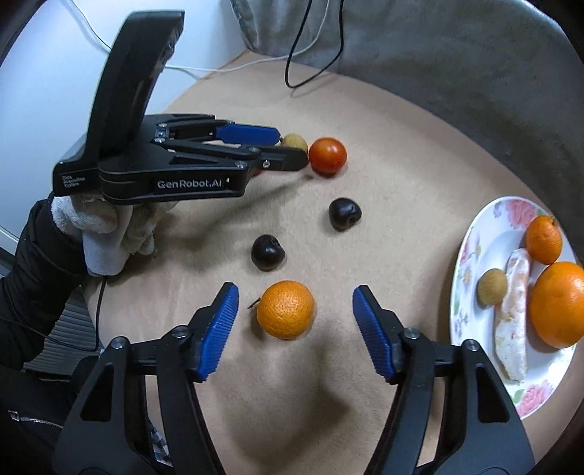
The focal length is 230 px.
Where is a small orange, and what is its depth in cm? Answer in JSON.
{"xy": [285, 310], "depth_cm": 12.0}
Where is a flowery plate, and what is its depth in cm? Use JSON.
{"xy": [471, 252], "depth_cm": 11.5}
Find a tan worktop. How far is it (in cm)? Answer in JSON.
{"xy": [383, 154], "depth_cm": 18.9}
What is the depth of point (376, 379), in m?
0.12
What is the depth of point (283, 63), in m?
0.30
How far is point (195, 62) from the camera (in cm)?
29.5
